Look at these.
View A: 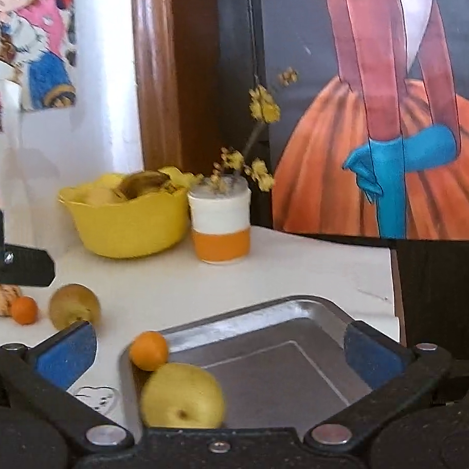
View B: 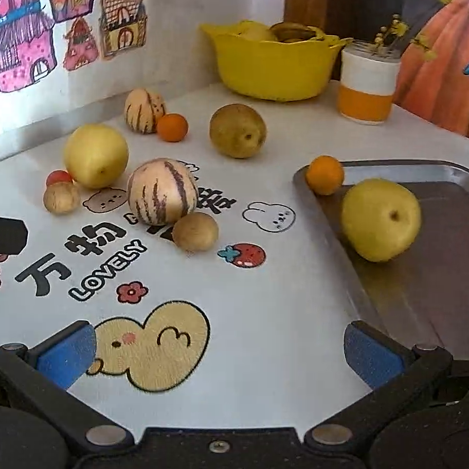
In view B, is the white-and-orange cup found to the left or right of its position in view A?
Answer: right
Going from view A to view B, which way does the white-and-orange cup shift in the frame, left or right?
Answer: right
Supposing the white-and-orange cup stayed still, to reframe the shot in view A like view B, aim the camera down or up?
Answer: down
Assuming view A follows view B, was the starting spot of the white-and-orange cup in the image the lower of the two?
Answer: no
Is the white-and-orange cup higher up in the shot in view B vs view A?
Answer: yes
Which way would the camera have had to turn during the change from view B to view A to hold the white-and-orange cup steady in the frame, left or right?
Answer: left
